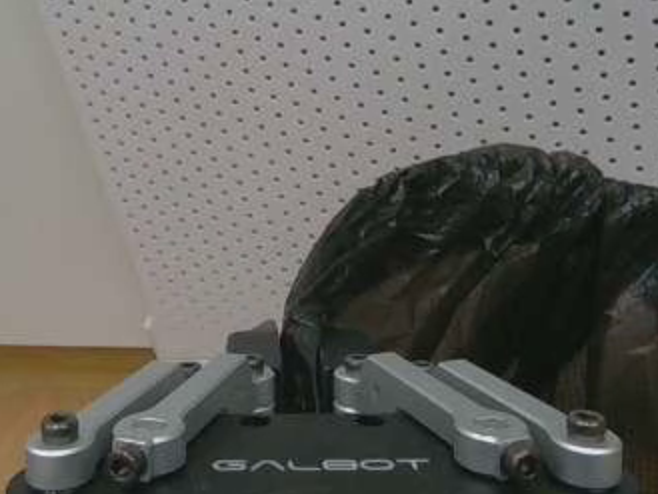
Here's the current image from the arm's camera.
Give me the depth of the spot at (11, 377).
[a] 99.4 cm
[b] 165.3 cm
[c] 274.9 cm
[a] 99.4 cm
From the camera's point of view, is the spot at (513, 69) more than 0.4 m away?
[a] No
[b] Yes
[b] Yes
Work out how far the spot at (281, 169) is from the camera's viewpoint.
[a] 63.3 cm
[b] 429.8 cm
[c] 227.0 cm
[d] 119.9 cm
[a] 63.3 cm
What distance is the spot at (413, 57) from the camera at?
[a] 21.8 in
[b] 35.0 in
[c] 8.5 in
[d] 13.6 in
[a] 21.8 in
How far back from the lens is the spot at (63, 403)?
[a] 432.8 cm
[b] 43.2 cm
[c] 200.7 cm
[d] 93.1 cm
[d] 93.1 cm
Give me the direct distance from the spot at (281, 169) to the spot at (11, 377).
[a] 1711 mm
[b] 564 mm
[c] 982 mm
[b] 564 mm
